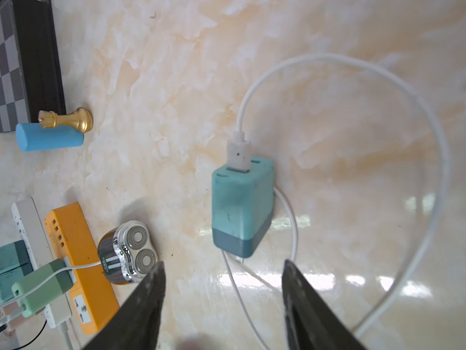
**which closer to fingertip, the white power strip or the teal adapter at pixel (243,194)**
The teal adapter, it's closer.

